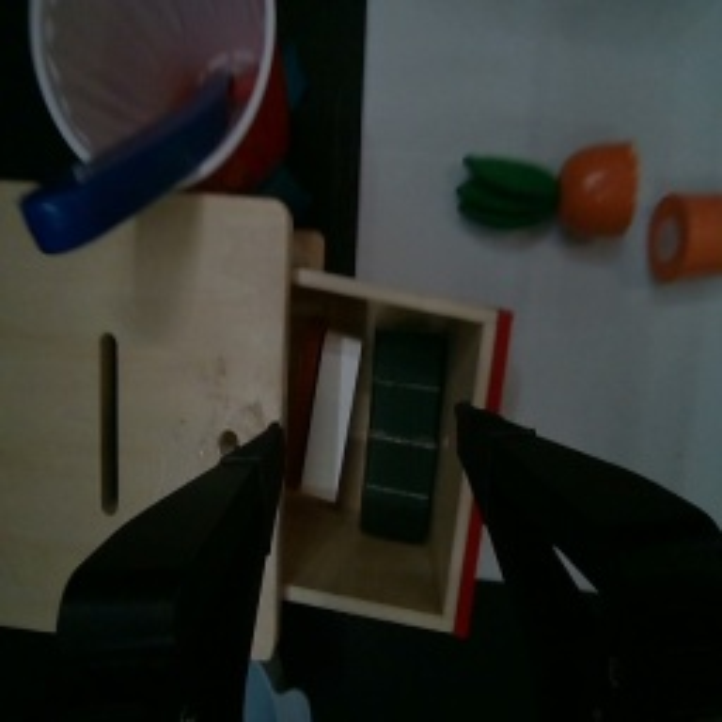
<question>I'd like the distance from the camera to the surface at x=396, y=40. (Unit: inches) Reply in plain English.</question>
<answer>Measured from the camera, the surface at x=396, y=40 is 13.7 inches away.</answer>
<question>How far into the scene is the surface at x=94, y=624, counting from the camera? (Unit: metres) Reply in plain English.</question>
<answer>Seen from the camera, the surface at x=94, y=624 lies at a depth of 0.069 metres.</answer>
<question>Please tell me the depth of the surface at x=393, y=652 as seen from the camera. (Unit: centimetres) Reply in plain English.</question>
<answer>In camera coordinates, the surface at x=393, y=652 has a depth of 36.1 centimetres.</answer>
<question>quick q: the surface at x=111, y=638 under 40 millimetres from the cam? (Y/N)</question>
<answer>N</answer>
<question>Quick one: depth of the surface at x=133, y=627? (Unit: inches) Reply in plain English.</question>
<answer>The surface at x=133, y=627 has a depth from the camera of 2.7 inches.</answer>
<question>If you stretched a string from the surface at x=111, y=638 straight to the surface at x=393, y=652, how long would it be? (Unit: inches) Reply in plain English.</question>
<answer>As the crow flies, the surface at x=111, y=638 to the surface at x=393, y=652 is 13.1 inches.</answer>
